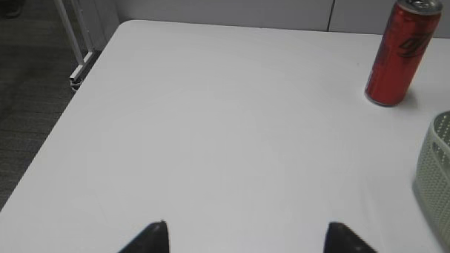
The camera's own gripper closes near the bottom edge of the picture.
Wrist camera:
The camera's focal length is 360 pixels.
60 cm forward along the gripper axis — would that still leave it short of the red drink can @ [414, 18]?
no
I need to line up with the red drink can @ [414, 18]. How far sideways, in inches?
7.9 in to the right
